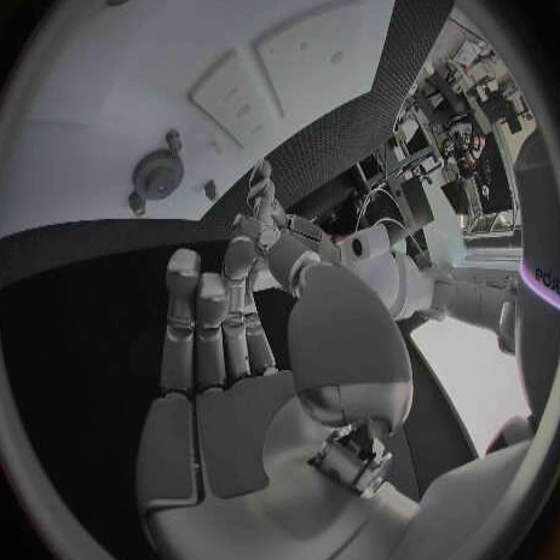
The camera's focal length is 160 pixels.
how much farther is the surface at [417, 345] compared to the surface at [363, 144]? approximately 125.7 cm
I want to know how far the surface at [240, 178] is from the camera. approximately 27.3 cm
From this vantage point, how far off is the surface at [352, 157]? approximately 45.8 cm
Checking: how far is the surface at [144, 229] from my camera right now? approximately 21.6 cm
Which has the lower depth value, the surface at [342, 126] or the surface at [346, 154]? the surface at [342, 126]
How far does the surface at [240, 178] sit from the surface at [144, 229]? approximately 18.8 cm
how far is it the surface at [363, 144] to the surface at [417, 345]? approximately 227.3 cm
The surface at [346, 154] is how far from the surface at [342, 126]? approximately 17.0 cm
